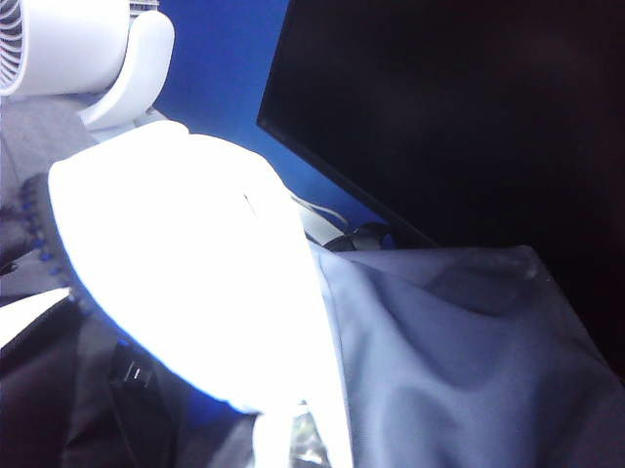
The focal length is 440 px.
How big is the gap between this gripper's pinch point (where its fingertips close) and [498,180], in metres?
0.29

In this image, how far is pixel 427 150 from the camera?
14.17 inches

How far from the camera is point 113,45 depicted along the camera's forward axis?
1.475 feet

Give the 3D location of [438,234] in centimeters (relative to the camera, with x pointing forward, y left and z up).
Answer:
(38.3, -10.4, -0.2)

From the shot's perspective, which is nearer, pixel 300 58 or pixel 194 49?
pixel 300 58

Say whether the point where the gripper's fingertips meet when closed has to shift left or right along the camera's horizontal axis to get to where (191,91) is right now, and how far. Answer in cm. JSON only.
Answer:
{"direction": "left", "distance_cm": 17.7}

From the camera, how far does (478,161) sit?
0.34m

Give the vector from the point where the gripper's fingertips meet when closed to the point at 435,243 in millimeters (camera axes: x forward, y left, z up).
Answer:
(292, -111, 28)

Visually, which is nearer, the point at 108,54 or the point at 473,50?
the point at 473,50

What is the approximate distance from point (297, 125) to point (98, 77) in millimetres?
215

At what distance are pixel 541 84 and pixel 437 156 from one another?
88 millimetres

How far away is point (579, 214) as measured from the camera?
0.31 metres

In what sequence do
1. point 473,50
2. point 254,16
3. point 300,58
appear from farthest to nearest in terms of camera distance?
point 254,16
point 300,58
point 473,50

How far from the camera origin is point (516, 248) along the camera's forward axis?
348 millimetres

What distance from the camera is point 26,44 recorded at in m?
0.39

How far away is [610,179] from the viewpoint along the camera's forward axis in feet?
0.96

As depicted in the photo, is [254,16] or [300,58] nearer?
[300,58]

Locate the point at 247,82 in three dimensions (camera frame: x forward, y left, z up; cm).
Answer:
(58.4, 9.3, 19.7)

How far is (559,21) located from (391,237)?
21.0cm

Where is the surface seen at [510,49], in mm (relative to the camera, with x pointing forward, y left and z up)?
(298, -128, 123)

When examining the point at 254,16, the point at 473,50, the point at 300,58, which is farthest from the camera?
the point at 254,16

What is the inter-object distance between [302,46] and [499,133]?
7.24 inches

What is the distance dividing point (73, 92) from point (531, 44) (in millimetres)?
421

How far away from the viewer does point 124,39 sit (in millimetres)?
457

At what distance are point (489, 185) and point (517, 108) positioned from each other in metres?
0.06

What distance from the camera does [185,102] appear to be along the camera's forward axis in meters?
0.67

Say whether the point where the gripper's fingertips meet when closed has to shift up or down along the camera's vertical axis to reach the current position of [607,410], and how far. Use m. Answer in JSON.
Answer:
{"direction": "down", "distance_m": 0.085}
